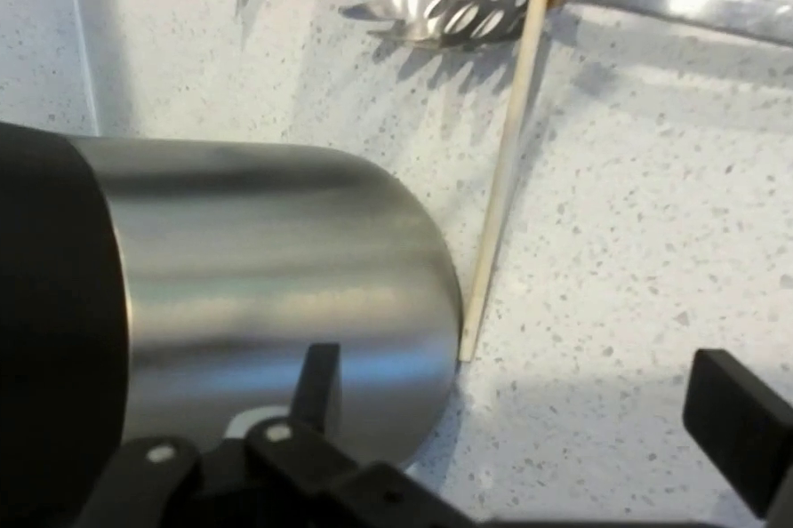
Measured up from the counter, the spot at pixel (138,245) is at 0.133 m.
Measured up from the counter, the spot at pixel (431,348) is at 0.021 m.
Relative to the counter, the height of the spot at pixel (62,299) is 0.155 m.
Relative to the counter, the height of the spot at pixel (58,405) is 0.156 m.
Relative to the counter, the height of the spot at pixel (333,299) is 0.066 m.
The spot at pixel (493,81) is 0.000 m above the counter.
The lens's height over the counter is 0.220 m.
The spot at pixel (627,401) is 0.000 m above the counter.
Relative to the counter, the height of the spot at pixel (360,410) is 0.051 m.
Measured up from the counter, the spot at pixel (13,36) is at 0.043 m.
